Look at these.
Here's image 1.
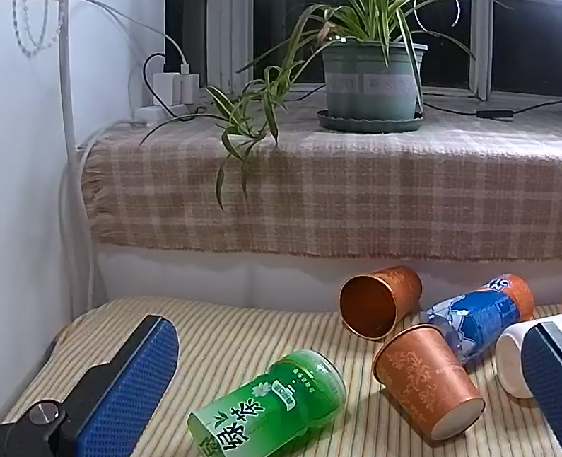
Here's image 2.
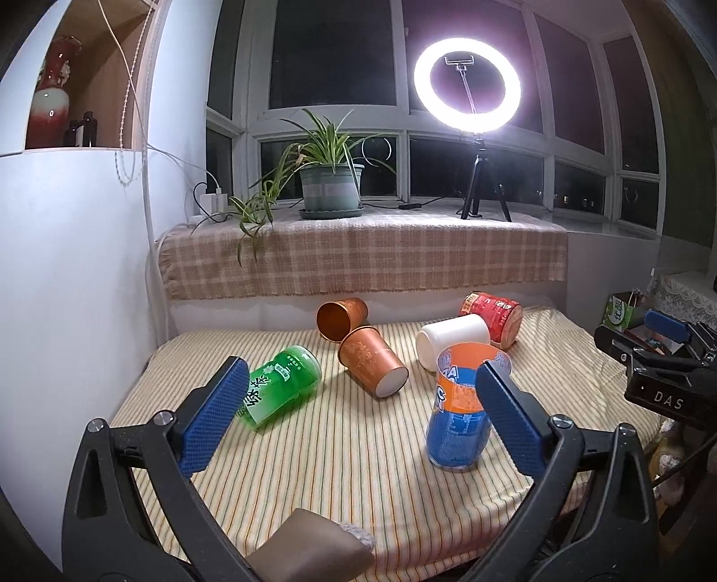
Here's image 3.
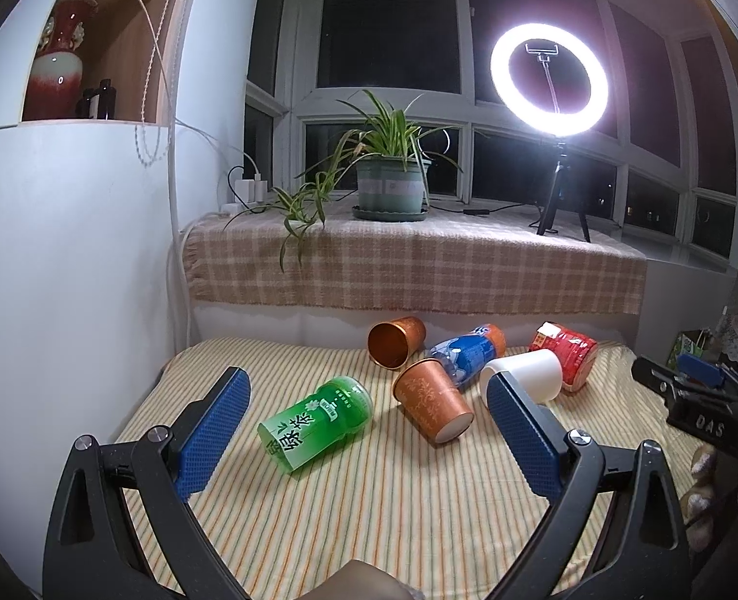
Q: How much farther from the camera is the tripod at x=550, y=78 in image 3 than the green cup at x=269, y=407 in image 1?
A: 10.0 cm.
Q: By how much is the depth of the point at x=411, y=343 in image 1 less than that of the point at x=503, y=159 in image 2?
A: 86.6 cm.
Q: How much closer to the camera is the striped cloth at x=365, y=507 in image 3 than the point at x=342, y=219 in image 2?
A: 29.2 cm.
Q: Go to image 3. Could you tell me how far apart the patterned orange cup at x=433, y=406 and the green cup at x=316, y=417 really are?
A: 12.1 cm.
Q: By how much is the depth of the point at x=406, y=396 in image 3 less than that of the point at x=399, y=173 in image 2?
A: 84.9 cm.
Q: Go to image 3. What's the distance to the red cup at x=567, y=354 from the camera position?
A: 35.0 cm.
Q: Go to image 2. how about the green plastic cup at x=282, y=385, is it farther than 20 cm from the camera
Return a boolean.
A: True
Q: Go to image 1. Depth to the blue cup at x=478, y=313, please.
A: 37.2 cm.
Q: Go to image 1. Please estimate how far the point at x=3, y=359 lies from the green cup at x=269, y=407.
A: 32.4 cm.
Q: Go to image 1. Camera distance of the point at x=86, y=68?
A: 52.8 cm.
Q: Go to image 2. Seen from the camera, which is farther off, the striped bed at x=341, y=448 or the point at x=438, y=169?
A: The point at x=438, y=169.
